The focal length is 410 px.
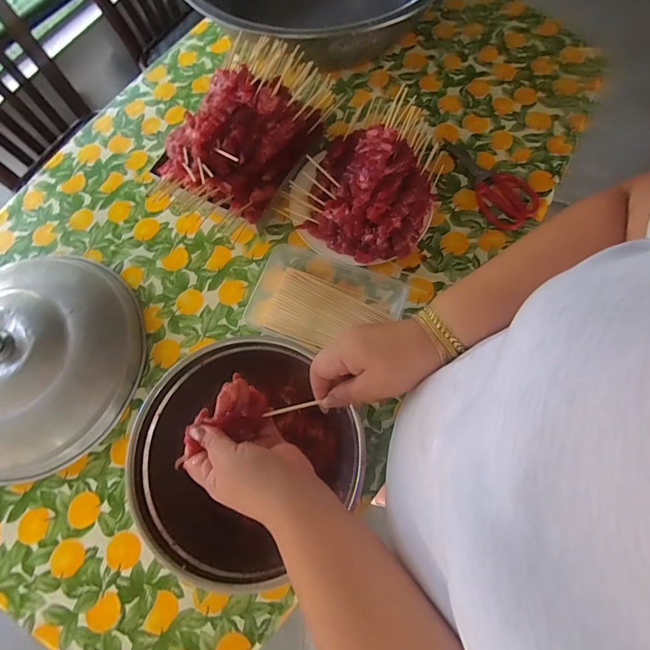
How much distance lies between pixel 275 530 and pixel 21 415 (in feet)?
1.55

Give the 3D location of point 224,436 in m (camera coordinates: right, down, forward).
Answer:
(-0.094, 0.104, 0.390)

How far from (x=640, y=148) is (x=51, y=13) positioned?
220.6cm

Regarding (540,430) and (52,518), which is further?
(52,518)

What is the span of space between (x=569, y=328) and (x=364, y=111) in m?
0.74

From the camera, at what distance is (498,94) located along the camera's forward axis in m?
0.81

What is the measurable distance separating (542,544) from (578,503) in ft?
0.08

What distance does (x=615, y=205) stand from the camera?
35.6 centimetres

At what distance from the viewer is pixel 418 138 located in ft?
2.55

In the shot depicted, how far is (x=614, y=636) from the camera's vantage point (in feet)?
0.51

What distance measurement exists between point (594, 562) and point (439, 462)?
5.32 inches

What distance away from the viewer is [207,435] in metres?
0.39

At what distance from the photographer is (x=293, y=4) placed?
36.85 inches

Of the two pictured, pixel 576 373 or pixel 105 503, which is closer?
pixel 576 373

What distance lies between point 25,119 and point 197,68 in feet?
2.05

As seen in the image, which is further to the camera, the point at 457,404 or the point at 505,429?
the point at 457,404

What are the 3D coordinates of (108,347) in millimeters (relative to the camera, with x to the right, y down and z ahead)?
(-344, 34, 649)

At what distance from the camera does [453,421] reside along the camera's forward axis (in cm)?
30.6

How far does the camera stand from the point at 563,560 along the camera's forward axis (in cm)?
17.5

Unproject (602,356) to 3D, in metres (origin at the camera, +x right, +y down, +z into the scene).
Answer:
(0.132, 0.014, 0.195)

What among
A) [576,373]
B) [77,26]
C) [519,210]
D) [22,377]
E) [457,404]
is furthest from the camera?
[77,26]

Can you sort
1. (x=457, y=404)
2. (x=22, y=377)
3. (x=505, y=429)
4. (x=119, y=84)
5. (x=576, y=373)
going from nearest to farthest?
(x=576, y=373)
(x=505, y=429)
(x=457, y=404)
(x=22, y=377)
(x=119, y=84)

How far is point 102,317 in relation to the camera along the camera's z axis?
2.137 ft
